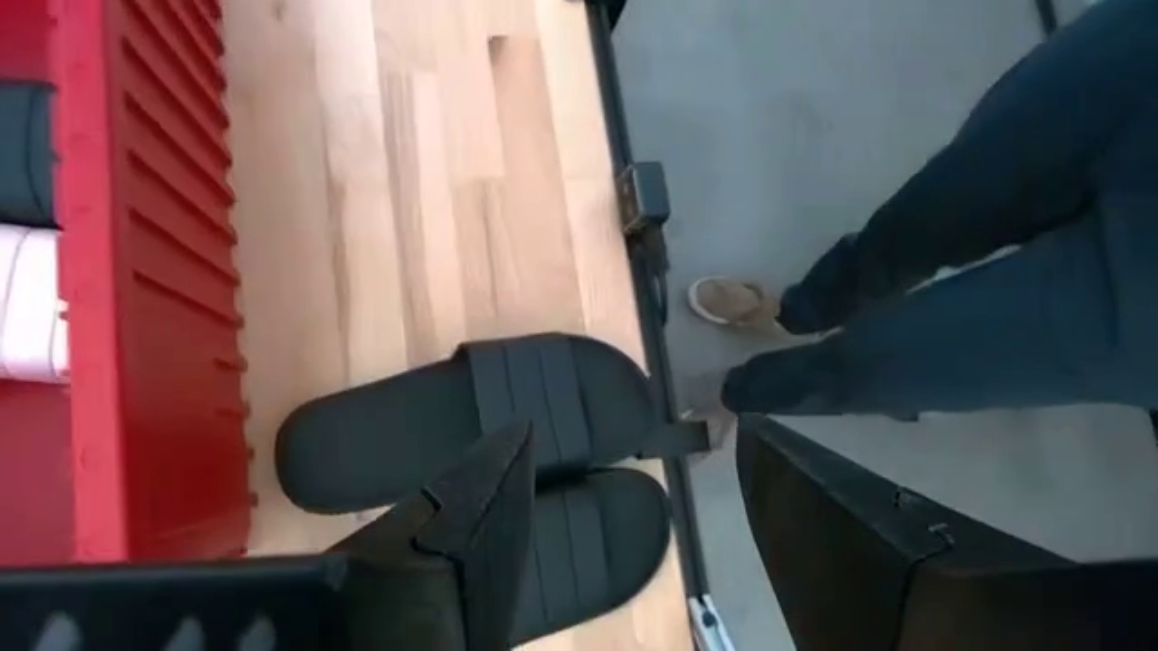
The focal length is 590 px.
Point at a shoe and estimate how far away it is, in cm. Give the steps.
Pixel: (730, 301)
Edge pixels: (733, 325), (741, 281)
Apparent size = √((741 - 733)² + (325 - 281)²) = 45 px
Actual size ≈ 10.4 cm
Depth = focal length · actual size / apparent size = 590 · 10.4 / 45 = 136.4 cm
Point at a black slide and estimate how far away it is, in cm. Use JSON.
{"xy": [33, 208], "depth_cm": 35.3}
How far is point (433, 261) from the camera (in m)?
0.46
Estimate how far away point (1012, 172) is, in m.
0.62
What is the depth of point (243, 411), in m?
0.40
